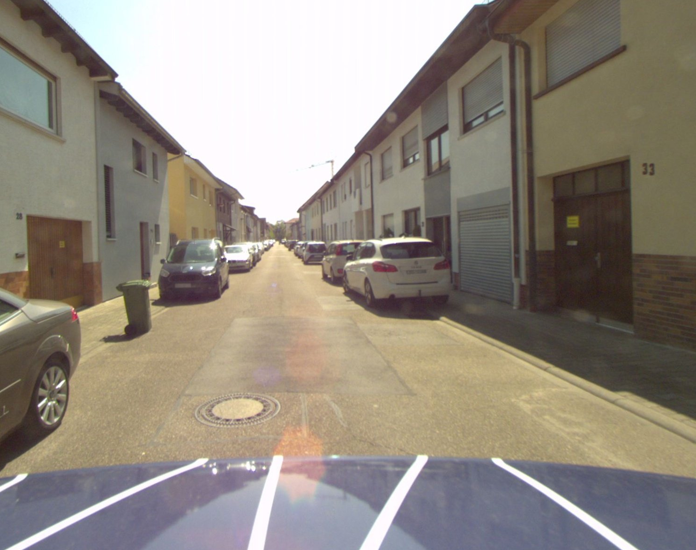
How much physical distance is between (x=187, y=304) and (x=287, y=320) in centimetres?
410

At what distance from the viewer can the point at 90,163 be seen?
9.83 m

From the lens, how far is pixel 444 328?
854 centimetres

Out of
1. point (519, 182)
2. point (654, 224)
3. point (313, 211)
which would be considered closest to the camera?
point (654, 224)

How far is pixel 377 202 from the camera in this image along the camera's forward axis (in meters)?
21.2

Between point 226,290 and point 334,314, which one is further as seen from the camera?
point 226,290

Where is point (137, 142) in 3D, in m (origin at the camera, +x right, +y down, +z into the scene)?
(-7.32, -4.56, 13.49)

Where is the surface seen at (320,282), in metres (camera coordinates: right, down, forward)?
(-1.21, 0.29, 16.66)

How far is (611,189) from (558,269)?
6.16 ft

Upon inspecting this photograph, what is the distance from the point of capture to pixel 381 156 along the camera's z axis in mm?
20132

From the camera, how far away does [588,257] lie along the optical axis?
311 inches

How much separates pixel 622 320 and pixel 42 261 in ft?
34.8

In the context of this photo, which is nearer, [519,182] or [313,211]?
[519,182]

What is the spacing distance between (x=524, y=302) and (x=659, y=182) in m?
3.72

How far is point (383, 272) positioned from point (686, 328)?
4.75 meters

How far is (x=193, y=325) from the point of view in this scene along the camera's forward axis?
28.1 feet

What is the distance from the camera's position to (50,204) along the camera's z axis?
7.98 metres

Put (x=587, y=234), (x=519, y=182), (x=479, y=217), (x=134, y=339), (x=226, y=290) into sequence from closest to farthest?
(x=134, y=339), (x=587, y=234), (x=519, y=182), (x=479, y=217), (x=226, y=290)

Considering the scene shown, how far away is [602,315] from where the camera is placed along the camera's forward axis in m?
7.71

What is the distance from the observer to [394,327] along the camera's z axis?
856cm

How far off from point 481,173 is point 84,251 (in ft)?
32.8

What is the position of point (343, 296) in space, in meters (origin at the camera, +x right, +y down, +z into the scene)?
(-0.27, 0.61, 12.88)

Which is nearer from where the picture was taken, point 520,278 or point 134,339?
point 134,339
